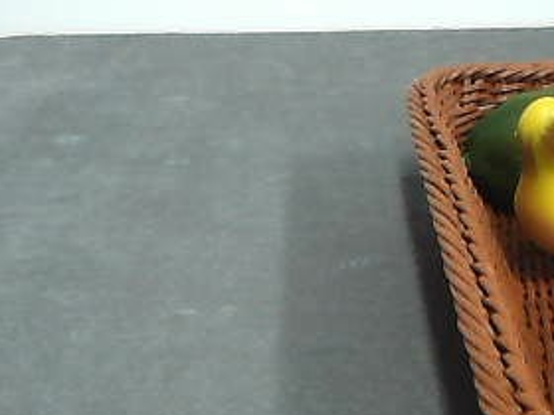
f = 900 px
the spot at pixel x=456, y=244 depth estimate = 30 cm
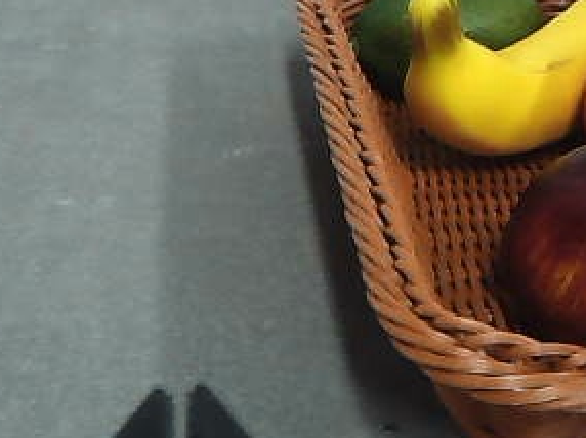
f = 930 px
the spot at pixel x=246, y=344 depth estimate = 31 cm
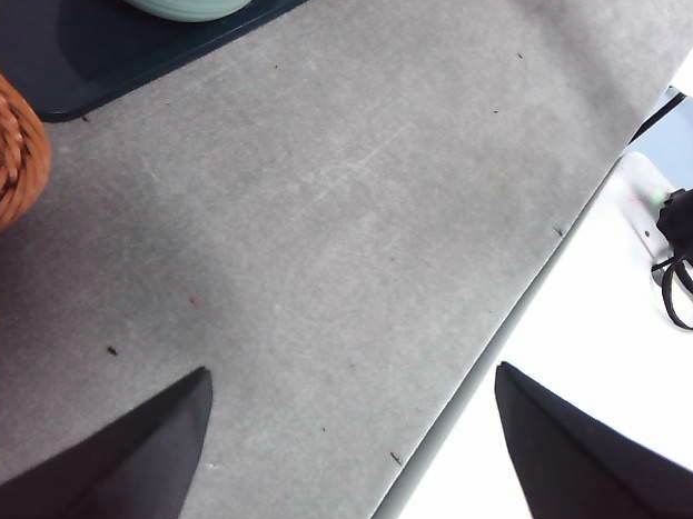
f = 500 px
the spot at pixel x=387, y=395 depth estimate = 29 cm
